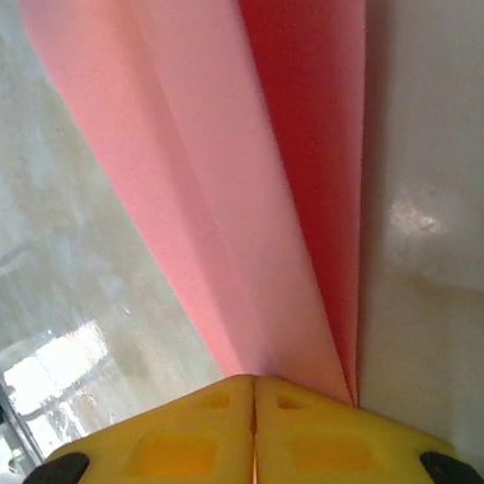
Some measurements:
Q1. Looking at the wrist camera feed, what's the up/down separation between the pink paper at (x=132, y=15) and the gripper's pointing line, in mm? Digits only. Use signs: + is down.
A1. -66

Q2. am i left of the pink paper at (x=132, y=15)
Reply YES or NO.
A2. NO.

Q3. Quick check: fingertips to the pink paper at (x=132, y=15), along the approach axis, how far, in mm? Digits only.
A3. 22

